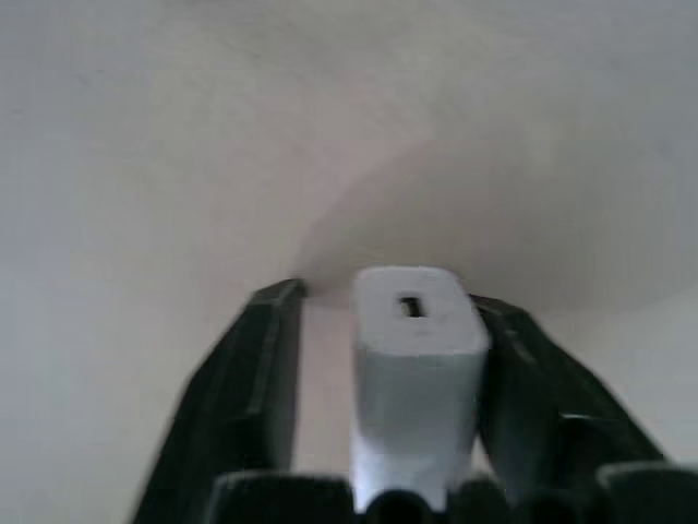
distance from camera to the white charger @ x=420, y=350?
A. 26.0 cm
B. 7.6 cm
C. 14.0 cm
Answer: B
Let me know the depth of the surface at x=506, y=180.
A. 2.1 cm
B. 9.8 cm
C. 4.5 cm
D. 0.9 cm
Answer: B
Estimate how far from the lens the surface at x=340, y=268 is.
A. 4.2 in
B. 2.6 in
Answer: A
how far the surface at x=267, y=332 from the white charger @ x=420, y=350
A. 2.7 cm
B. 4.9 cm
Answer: A
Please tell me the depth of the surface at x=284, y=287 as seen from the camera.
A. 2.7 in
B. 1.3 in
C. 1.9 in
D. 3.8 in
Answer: D
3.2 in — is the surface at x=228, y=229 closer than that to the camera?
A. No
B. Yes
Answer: A
